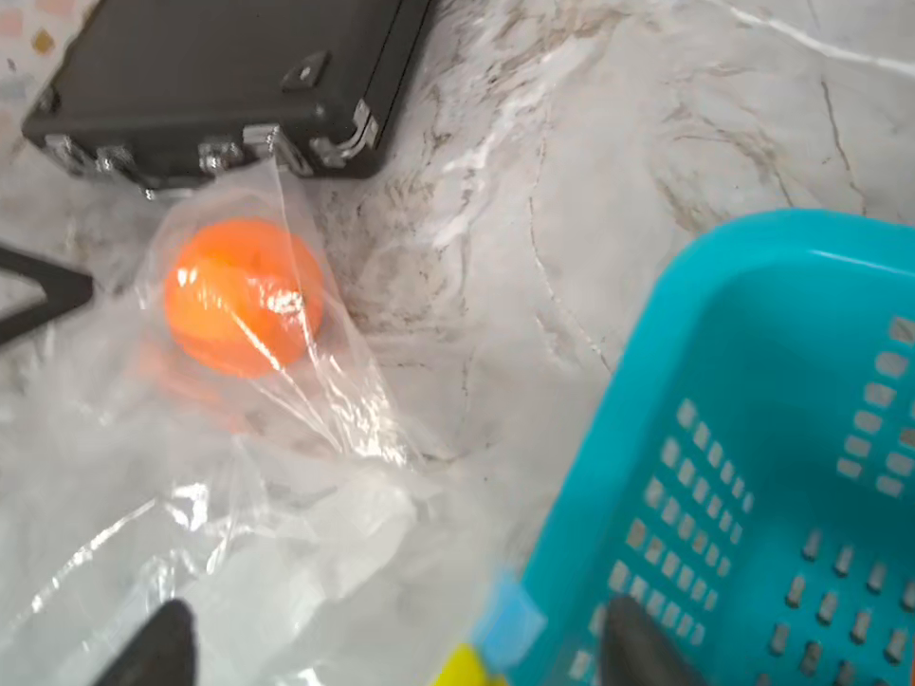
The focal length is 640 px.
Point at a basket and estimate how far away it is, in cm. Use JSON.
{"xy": [895, 407], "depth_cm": 17.4}
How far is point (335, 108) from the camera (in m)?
0.339
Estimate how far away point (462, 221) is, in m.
0.341
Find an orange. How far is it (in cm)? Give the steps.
Pixel: (244, 285)
Opposite edges: (174, 261), (316, 332)
Span in pixels = √((316 − 174)² + (332 − 261)²) = 159 px
Actual span ≈ 7.8 cm
Distance from the camera = focal length × actual span / span in pixels = 640 × 7.8 / 159 = 31.4 cm
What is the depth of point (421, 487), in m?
0.283
